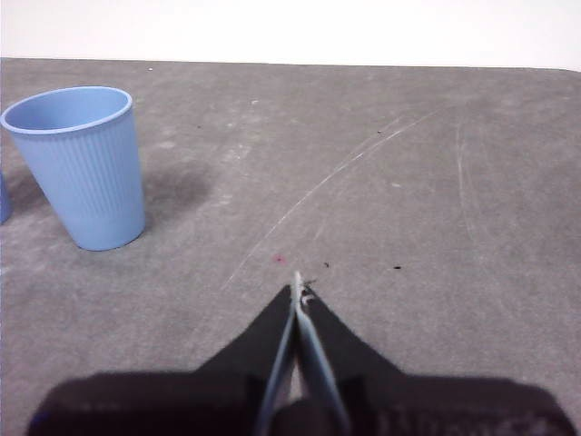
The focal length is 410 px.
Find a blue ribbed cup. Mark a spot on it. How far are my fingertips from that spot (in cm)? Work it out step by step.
Where the fingertips would meet: at (297, 295), depth ≈ 13.4 cm
Blue ribbed cup: at (73, 133), depth ≈ 25.8 cm
Forward = object depth - fingertip depth = 25.8 - 13.4 = 12.4 cm
Right of the fingertips ≈ -14.0 cm
Down from the fingertips ≈ -7.8 cm
Straight-line distance = √(forward² + right² + down²) = √(12.4² + (-14.0)² + (-7.8)²) = 20.3 cm
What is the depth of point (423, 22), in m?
0.67
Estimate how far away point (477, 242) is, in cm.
32.5
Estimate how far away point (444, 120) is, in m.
0.52
